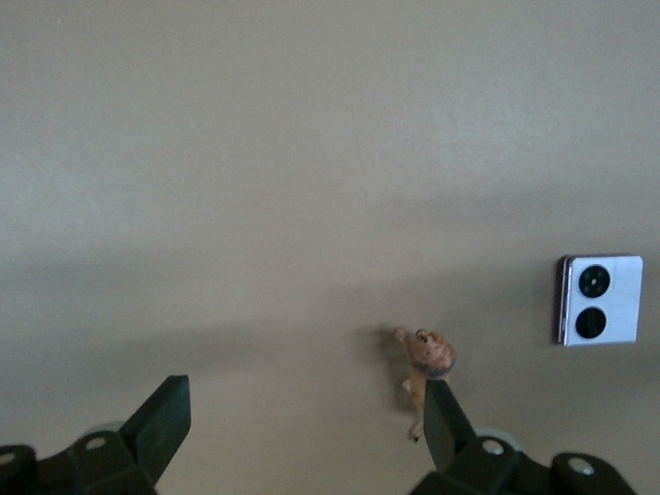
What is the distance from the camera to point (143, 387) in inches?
13.65

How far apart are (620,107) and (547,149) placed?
0.258ft

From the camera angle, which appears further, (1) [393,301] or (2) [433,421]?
(1) [393,301]

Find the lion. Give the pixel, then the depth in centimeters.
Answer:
[427,363], 30.0 centimeters

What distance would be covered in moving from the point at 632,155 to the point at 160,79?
1.386ft

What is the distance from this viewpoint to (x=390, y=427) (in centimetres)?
37.9

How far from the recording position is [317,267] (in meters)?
0.350

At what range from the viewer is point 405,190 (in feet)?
1.147

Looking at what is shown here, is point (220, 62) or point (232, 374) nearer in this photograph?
point (220, 62)

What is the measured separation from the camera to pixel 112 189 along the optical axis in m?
0.322

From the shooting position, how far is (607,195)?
371mm

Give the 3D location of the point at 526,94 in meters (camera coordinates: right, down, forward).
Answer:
(0.170, -0.139, 0.350)

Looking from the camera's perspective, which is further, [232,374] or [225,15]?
[232,374]

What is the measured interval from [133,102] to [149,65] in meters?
0.032

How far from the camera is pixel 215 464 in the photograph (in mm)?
364

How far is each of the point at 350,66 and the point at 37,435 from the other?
41.2cm

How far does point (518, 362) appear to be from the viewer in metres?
0.384

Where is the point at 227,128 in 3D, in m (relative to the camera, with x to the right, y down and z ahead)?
(-0.087, -0.101, 0.326)

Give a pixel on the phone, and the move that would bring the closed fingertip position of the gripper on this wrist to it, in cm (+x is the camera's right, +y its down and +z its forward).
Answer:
(600, 301), offset (25.6, -1.6, 20.0)
